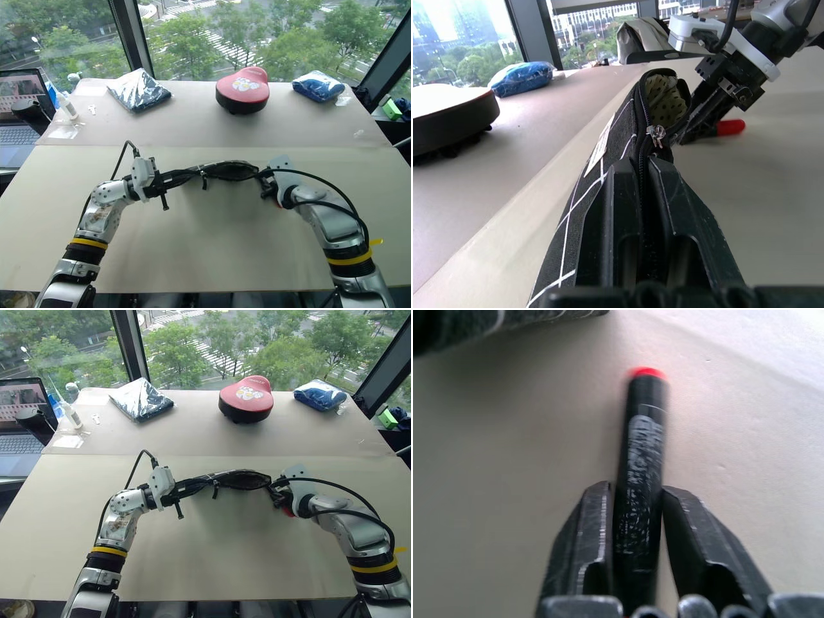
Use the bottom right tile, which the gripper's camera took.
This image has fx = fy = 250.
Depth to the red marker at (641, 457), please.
Approx. 9.4 centimetres

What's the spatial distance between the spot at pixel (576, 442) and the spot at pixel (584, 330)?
Approx. 5.6 centimetres

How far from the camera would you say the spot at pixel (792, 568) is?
Approx. 10.2 centimetres

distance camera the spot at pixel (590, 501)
Approx. 8.1 centimetres

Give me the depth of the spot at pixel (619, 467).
Approx. 9.5 centimetres

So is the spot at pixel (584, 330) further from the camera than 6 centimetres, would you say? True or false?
True

